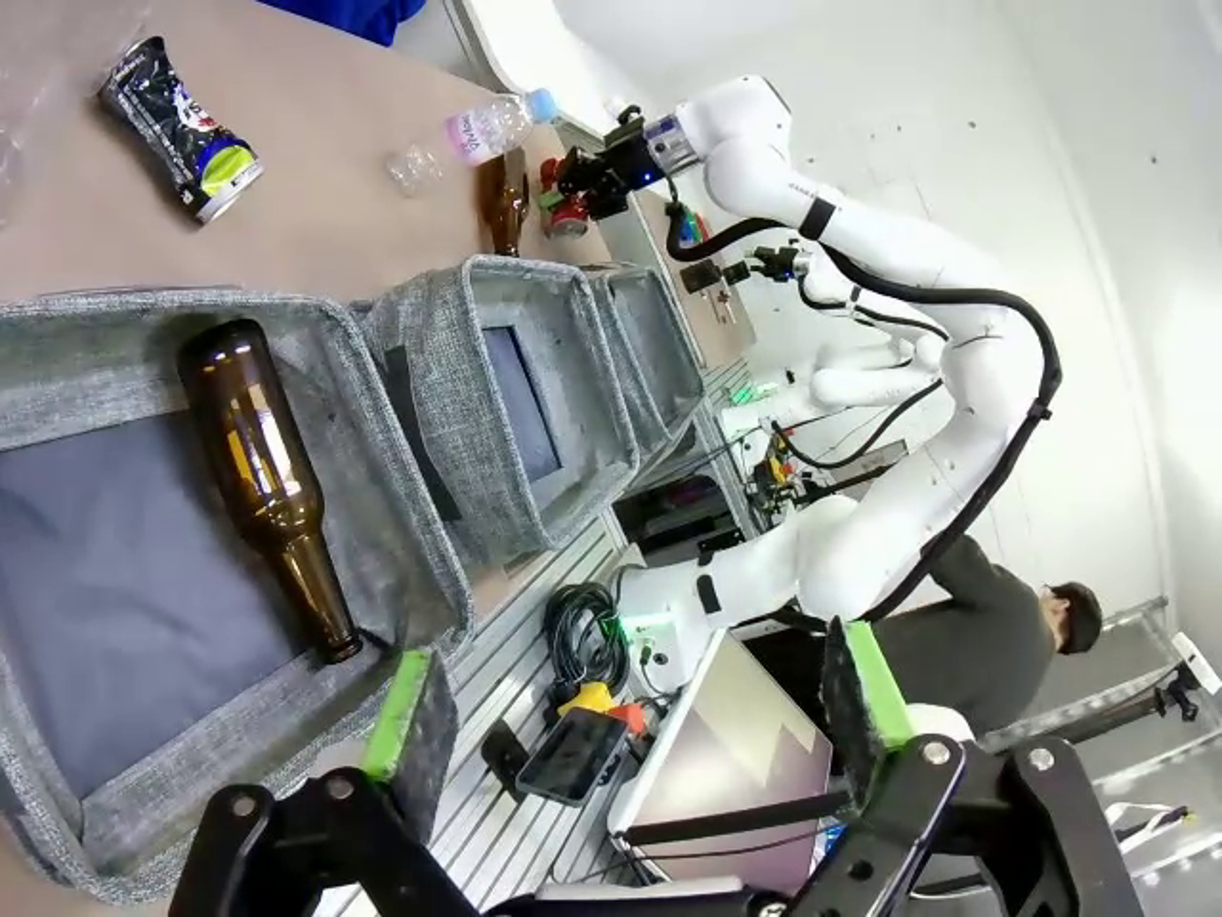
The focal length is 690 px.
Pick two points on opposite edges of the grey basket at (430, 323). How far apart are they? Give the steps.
Physical size ≈ 21.5 cm
Edge pixels: (461, 267), (566, 543)
Apparent size = √((566 − 461)² + (543 − 267)²) = 295 px
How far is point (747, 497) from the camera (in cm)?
207.1
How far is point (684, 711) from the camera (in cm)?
101.5
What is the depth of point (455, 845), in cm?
58.9
